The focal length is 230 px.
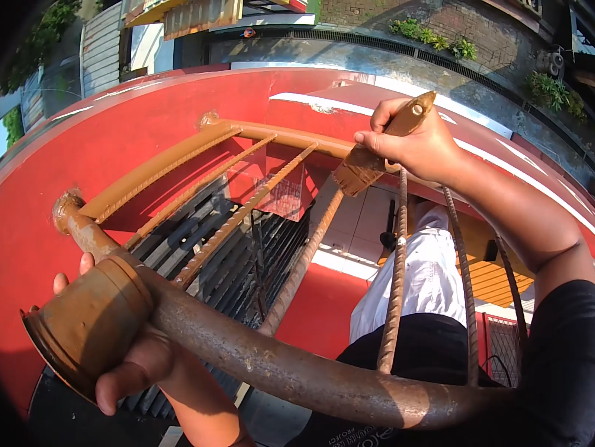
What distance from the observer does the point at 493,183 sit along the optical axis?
172mm

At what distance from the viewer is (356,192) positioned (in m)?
0.314

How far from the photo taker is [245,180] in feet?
2.444

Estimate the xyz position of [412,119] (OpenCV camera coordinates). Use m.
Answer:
(0.105, -0.098, 0.178)

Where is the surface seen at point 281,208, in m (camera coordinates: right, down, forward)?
(-0.054, -0.049, 0.750)

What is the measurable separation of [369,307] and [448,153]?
1.584ft

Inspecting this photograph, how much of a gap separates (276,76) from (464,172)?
850mm

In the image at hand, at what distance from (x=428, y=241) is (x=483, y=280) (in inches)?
38.09

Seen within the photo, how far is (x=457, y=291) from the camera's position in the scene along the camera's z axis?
1.362ft

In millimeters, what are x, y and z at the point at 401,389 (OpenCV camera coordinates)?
(73, 120, 121)

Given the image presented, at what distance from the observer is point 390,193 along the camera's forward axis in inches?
74.17

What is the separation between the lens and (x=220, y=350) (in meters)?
0.141

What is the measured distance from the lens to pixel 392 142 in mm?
201

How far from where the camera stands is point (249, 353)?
5.53 inches

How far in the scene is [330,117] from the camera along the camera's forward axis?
1.683 ft
